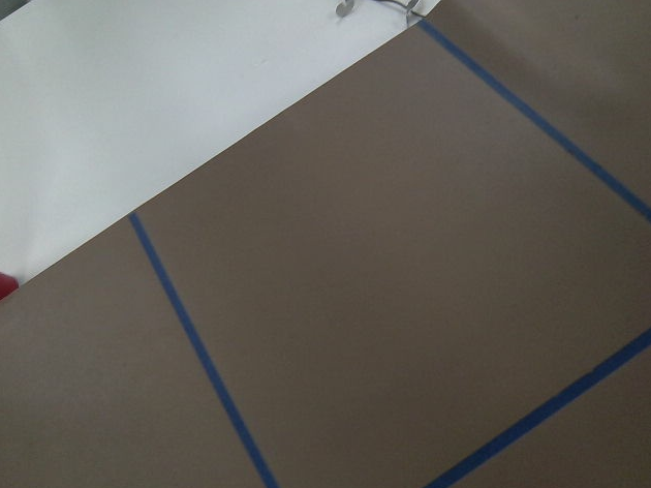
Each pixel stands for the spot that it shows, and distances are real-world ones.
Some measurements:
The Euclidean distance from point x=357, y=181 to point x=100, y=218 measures 0.405 m.
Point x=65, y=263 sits 0.534 m from the camera.
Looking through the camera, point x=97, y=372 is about 0.473 m away.
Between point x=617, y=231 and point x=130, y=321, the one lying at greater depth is point x=130, y=321.
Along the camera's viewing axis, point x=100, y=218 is 0.687 m out.
